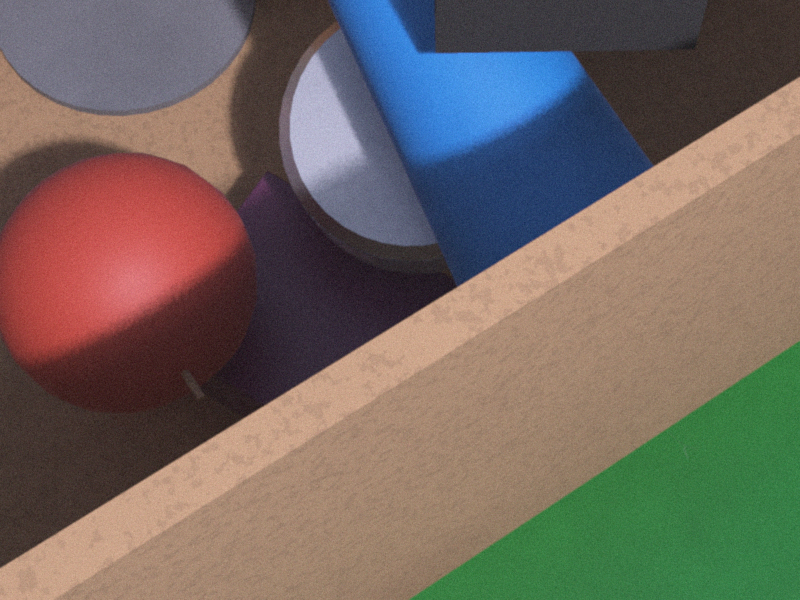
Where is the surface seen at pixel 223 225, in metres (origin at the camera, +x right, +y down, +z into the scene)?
(-0.051, -0.021, 0.438)

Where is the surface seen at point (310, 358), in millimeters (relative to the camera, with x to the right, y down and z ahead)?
(-29, 19, 488)

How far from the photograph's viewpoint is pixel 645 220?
0.300m

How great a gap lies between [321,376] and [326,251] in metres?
0.218

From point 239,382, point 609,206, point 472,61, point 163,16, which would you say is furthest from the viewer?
point 163,16

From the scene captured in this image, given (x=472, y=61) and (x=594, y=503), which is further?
(x=594, y=503)

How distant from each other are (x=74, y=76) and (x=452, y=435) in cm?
27.3

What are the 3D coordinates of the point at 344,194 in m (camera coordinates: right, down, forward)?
(-0.017, -0.033, 0.470)

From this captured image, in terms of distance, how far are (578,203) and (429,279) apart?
0.106 metres

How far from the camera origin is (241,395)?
1.593ft

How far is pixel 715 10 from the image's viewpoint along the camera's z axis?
574 millimetres

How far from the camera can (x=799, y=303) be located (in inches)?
18.38

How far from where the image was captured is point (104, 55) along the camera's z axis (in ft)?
1.837

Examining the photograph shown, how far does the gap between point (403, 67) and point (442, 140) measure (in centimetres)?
2.3

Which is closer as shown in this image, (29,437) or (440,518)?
(440,518)

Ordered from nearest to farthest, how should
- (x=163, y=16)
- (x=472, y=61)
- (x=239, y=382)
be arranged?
(x=472, y=61) → (x=239, y=382) → (x=163, y=16)

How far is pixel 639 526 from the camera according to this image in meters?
0.501

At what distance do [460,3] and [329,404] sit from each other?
0.449ft

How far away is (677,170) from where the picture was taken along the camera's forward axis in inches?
11.98

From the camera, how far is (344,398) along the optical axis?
11.24 inches

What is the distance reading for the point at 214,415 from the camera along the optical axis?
511mm

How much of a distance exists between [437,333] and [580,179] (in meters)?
0.126

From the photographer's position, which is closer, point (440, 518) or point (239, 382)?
point (440, 518)
